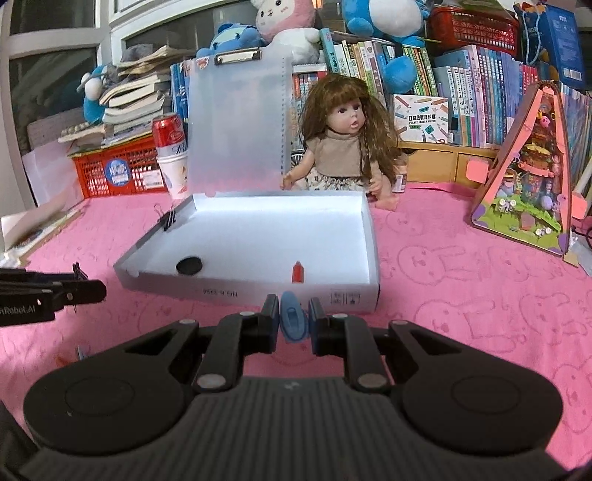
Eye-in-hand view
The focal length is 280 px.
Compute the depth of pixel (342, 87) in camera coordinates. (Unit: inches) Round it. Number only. 15
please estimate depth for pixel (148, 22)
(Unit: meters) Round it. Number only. 0.59
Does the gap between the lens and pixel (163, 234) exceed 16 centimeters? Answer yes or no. Yes.
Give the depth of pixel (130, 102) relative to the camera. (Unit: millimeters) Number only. 506
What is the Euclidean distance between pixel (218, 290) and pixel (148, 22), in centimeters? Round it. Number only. 90
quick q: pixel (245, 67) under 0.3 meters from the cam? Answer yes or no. No.
